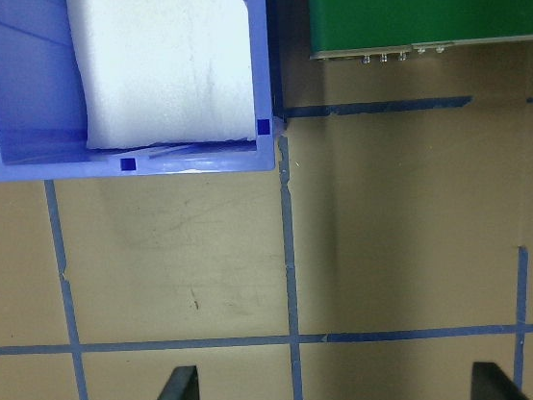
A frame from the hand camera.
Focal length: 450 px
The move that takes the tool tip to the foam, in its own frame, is 13.3cm to the left, 17.8cm up and 25.6cm forward.
